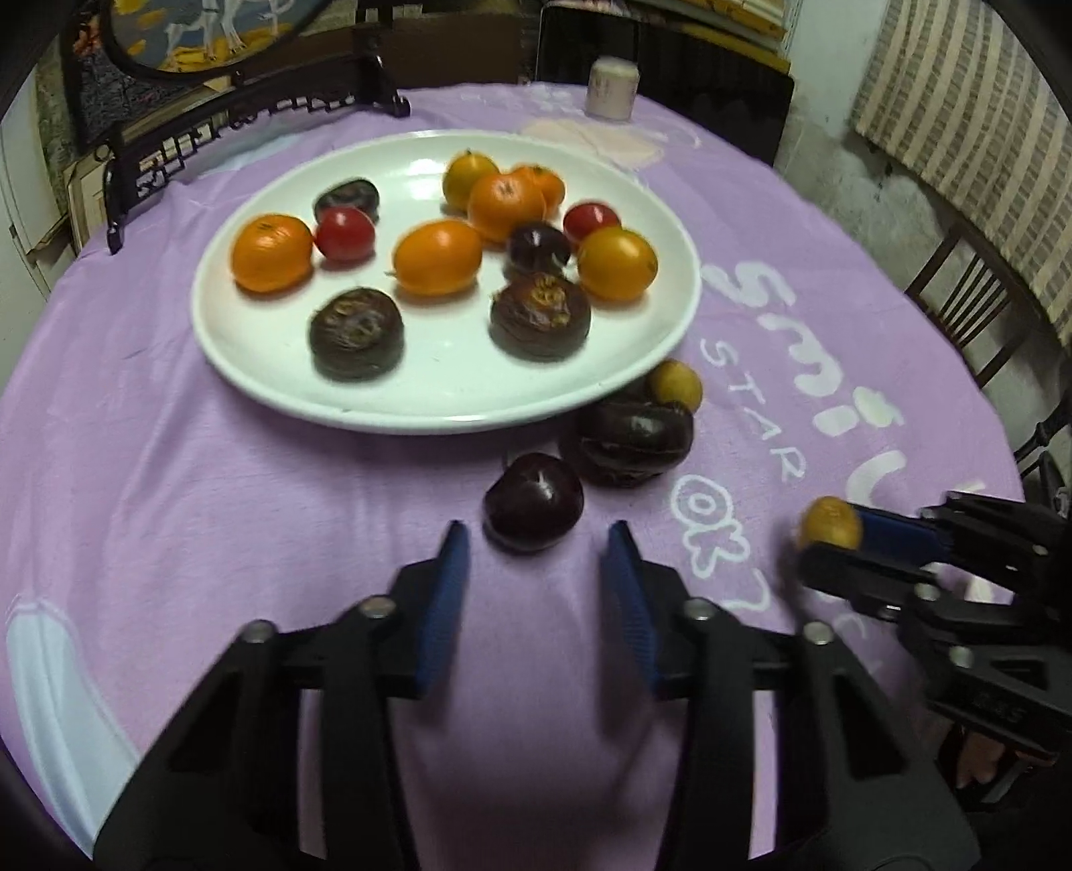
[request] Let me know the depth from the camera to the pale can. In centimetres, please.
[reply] 38.6 centimetres
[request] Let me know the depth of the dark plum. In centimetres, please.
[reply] 11.5 centimetres
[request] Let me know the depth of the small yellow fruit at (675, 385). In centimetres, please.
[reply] 15.1 centimetres
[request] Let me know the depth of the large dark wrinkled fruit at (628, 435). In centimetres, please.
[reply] 12.4 centimetres
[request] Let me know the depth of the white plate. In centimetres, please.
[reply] 14.9 centimetres
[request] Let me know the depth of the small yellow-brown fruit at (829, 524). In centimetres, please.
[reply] 11.0 centimetres
